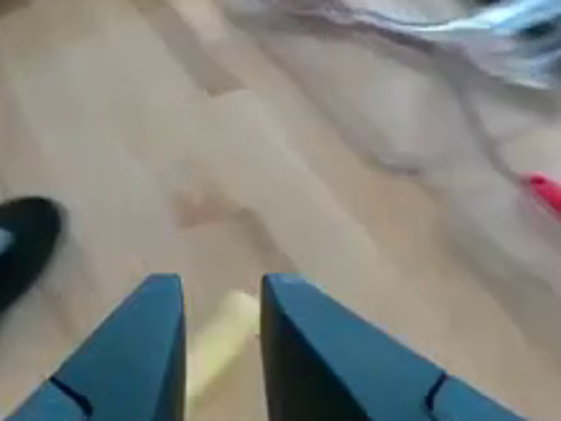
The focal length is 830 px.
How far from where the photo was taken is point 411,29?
22.52 inches

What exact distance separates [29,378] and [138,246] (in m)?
0.095

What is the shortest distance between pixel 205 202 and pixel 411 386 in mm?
395

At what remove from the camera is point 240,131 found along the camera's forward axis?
50.8 centimetres

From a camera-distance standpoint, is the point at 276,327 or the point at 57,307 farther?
the point at 57,307

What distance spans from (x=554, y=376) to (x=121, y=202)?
0.779 feet

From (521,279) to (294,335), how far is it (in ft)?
1.175

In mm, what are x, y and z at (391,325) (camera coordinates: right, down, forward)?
(51, 54, 410)

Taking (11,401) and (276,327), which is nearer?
(276,327)

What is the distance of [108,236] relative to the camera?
44.9cm

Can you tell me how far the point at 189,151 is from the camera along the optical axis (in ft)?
1.627

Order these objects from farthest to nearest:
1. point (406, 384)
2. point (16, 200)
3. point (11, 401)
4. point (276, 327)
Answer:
point (16, 200) > point (11, 401) > point (276, 327) > point (406, 384)

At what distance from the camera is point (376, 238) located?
1.468ft

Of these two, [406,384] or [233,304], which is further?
[233,304]

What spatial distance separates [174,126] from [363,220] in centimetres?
13.4

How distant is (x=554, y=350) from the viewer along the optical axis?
401 mm

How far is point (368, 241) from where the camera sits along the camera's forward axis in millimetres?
448

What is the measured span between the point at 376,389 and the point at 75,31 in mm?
551

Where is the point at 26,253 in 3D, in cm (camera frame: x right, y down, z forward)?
(-12.8, 2.2, 40.8)

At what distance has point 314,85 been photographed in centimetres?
53.6

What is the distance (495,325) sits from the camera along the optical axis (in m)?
0.411

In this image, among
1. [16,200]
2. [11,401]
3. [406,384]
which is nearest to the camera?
[406,384]

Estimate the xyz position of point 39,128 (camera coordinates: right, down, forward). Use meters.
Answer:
(-0.154, -0.052, 0.513)
